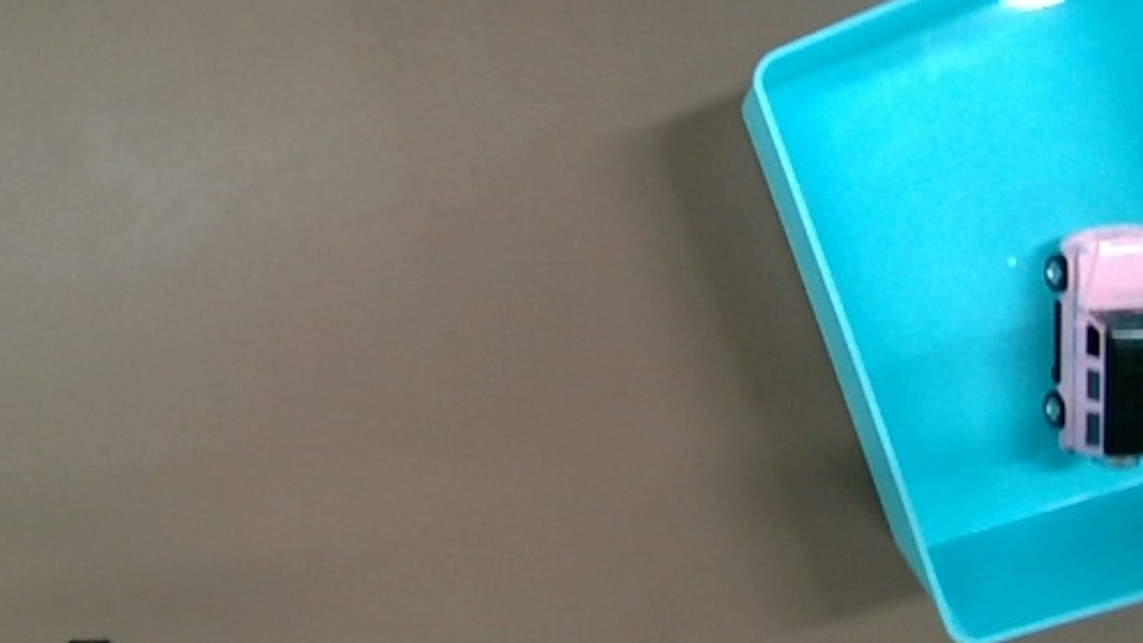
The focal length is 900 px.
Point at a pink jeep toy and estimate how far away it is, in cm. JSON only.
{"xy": [1111, 402], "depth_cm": 47.6}
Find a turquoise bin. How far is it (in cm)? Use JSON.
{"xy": [982, 118], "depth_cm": 51.0}
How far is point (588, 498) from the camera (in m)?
0.58
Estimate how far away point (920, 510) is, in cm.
54.7
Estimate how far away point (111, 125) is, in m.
0.59
